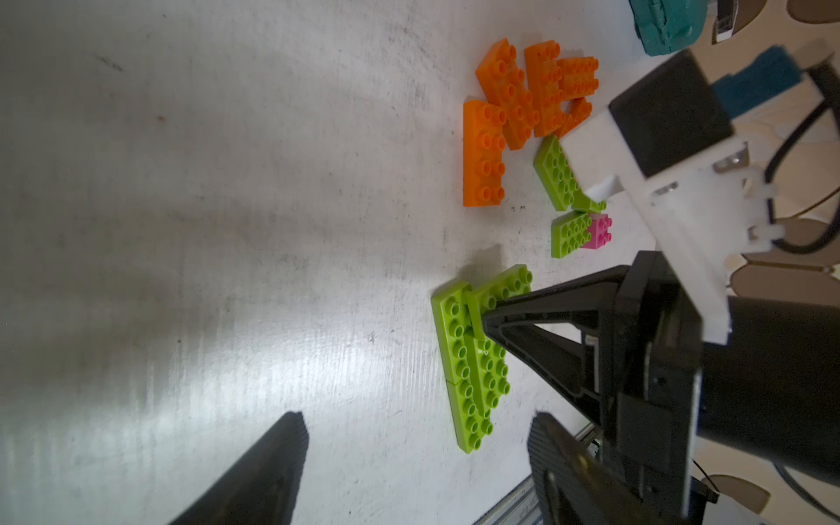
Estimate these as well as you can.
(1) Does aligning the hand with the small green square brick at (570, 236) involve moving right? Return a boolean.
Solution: true
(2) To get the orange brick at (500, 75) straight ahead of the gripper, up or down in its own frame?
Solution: up
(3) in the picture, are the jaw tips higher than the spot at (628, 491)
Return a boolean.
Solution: true
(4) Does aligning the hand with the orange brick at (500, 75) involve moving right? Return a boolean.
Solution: true
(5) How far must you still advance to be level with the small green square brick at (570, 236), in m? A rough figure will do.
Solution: 0.21 meters
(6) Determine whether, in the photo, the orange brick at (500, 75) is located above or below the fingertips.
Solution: above
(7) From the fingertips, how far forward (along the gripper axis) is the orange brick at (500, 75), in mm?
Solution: 163 millimeters
